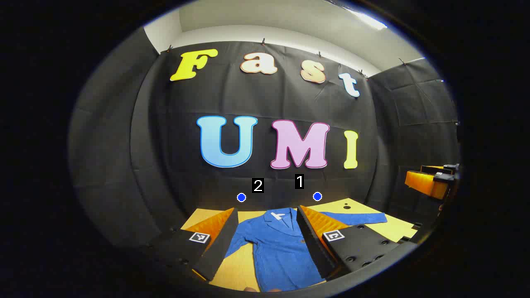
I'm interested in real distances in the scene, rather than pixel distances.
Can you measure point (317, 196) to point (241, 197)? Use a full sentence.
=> The actual distance between point (317, 196) and point (241, 197) is close to 0.503 m.
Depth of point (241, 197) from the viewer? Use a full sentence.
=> The camera depth at point (241, 197) is 0.754 m.
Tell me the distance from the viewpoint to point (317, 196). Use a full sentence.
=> Measured from the camera, point (317, 196) is 0.815 m away.
